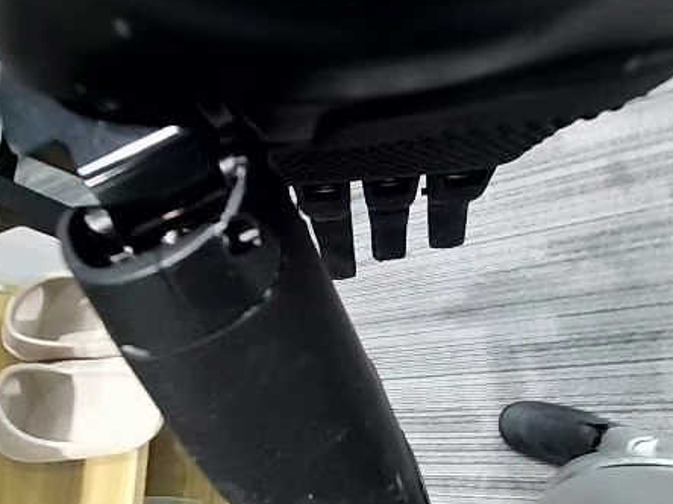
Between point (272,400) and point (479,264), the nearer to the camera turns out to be point (272,400).
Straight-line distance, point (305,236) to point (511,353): 59 centimeters.
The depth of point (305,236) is 7 centimeters.
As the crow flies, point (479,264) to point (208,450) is 62 centimeters.
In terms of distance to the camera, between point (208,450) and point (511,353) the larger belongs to point (511,353).
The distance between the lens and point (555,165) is 66 centimeters.
